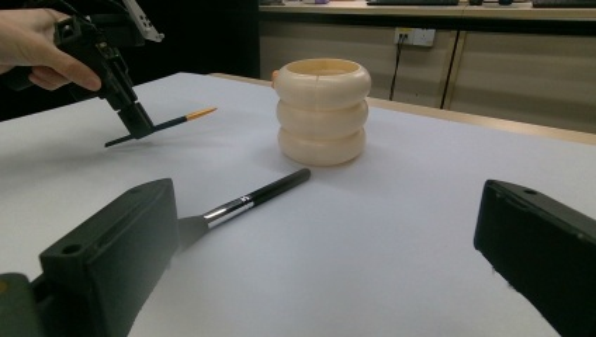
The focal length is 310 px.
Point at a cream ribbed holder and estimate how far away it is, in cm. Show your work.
Location: (324, 111)
Endpoints: (277, 112), (367, 112)
Apparent size = 367 − 277 = 90 px
Actual size ≈ 9.5 cm
Distance from the camera = focal length × actual size ÷ apparent size = 310 × 9.5 ÷ 90 = 32.7 cm
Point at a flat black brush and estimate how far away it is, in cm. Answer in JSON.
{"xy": [246, 201], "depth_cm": 27.2}
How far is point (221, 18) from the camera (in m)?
1.336
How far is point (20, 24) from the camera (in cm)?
28.8
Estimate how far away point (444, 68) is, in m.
1.388
